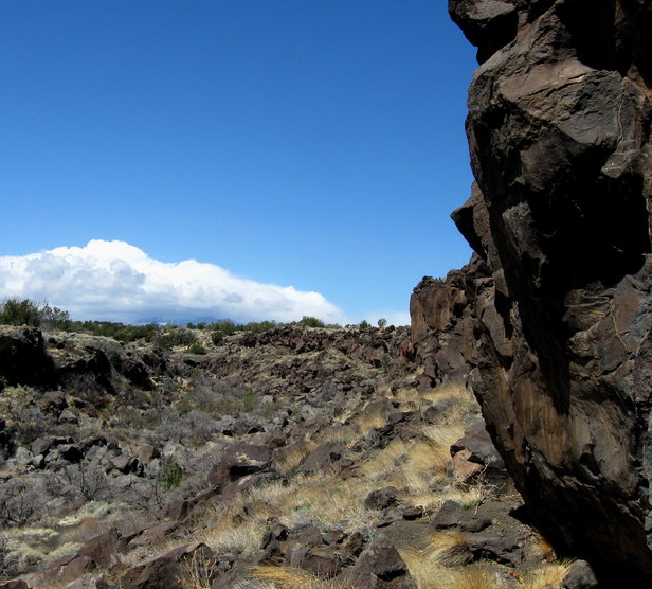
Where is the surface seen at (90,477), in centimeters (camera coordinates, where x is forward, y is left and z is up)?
(1520, 589, -457)

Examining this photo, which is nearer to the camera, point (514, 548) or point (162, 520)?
point (514, 548)

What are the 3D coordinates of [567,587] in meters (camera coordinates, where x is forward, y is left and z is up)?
(4.81, -1.93, -2.34)

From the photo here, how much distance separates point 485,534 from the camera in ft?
21.4

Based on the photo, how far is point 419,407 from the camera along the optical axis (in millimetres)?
16432

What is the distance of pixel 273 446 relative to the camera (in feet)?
52.0

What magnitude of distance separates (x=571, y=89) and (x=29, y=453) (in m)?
18.0

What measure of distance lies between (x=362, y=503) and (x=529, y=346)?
4.60 m

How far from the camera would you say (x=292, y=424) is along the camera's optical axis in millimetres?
21169

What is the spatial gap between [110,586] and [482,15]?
23.1 ft

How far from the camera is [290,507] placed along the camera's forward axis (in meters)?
9.45

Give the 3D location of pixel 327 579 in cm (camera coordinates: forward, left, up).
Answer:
(590, -2, -278)

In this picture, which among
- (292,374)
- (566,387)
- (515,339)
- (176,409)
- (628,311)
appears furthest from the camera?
(292,374)

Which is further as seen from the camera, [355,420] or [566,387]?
[355,420]

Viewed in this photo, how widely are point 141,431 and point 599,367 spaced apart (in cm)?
2061

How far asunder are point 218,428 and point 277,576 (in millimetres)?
16702

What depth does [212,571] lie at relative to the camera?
6.70m

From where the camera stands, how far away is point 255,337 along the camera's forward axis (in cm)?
4689

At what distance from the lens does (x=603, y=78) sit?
151 inches

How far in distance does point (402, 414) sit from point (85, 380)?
16.2m

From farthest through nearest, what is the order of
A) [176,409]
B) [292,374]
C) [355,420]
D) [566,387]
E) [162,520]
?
1. [292,374]
2. [176,409]
3. [355,420]
4. [162,520]
5. [566,387]

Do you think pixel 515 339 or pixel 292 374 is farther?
pixel 292 374

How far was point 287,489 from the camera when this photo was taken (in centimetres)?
1076
